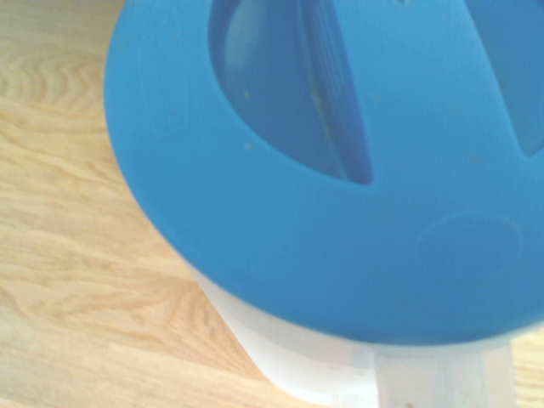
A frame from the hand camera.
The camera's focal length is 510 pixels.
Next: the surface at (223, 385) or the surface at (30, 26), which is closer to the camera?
the surface at (223, 385)
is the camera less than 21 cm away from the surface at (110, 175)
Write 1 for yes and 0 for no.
0
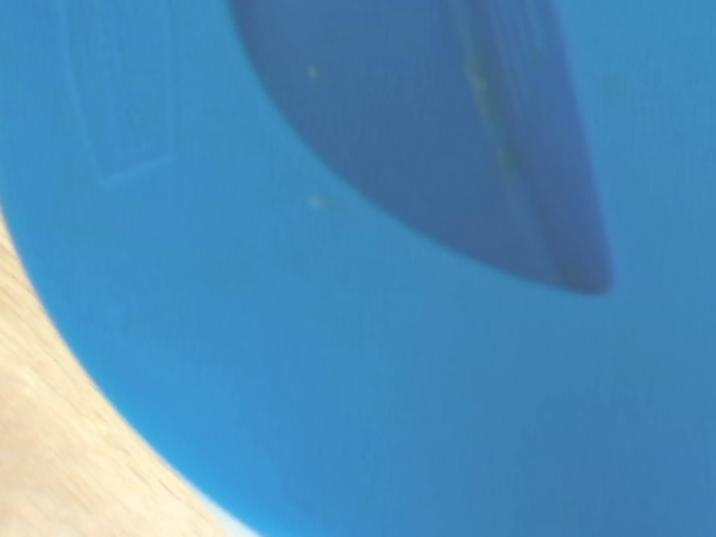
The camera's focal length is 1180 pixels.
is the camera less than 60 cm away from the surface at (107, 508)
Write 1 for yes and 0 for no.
1
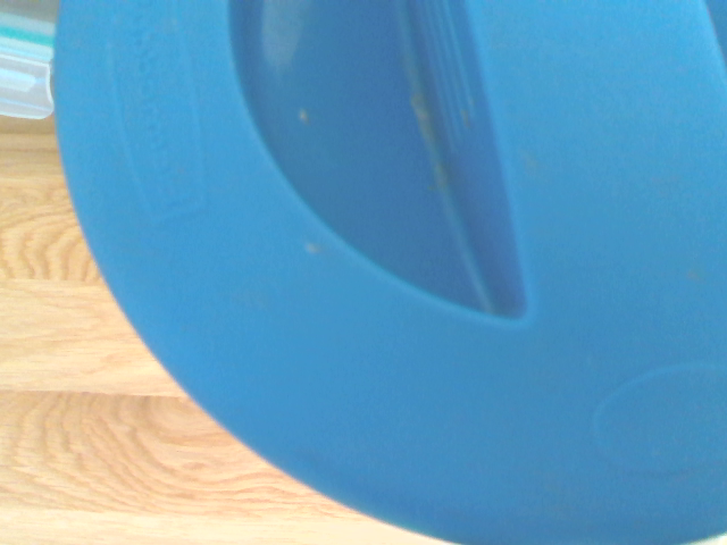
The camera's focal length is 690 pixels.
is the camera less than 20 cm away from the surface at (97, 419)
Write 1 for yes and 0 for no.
0
